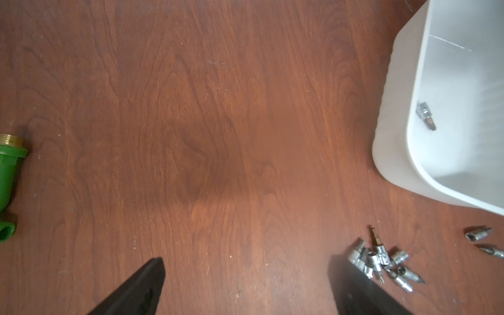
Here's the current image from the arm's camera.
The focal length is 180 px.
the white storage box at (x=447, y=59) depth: 26.1 centimeters
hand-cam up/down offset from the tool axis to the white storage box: 9.5 centimeters up
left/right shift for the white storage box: 29.4 centimeters right
